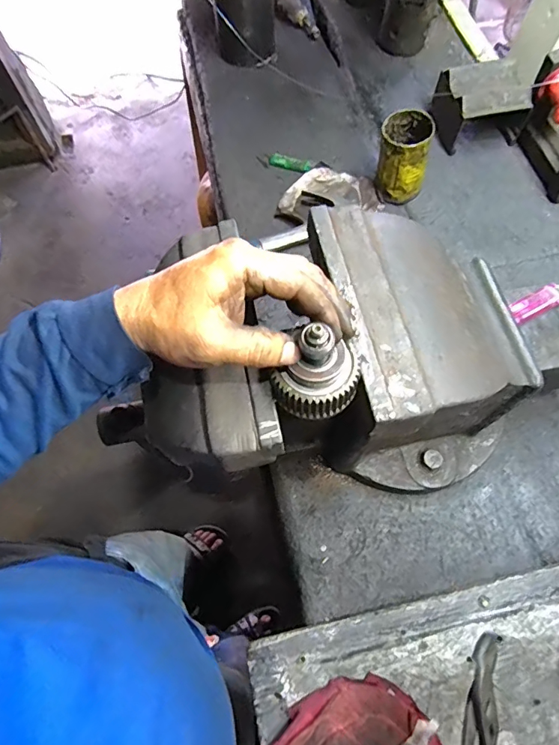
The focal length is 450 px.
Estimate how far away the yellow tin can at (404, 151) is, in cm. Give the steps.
Edge pixels: (413, 108), (390, 203)
Real size ~ 15.2 cm
Apparent size = sqrt((413 - 390)**2 + (203 - 108)**2) = 98 px
Distance from the camera = focal length * real size / apparent size = 450 * 15.2 / 98 = 69.8 cm
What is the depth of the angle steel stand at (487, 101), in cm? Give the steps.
Edge pixels: (434, 121), (531, 84)
Real size ~ 17.6 cm
Apparent size = sqrt((531 - 434)**2 + (121 - 84)**2) = 104 px
Distance from the camera = focal length * real size / apparent size = 450 * 17.6 / 104 = 76.2 cm
